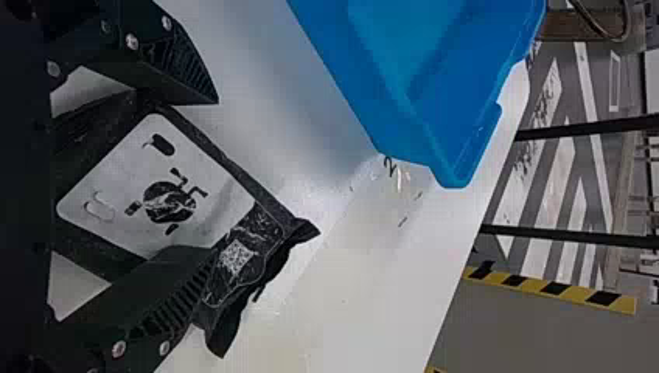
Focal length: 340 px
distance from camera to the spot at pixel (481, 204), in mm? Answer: Somewhere near 411 millimeters.
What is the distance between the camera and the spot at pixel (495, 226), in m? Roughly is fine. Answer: Somewhere near 2.09 meters.
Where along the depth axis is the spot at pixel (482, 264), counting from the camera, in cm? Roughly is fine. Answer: Somewhere near 211 centimeters.
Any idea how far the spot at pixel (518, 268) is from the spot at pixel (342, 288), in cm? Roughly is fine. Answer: I'd say 263 centimeters.
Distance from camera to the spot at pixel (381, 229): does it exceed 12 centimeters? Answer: yes
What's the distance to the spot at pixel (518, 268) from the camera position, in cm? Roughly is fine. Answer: 245 centimeters, roughly.
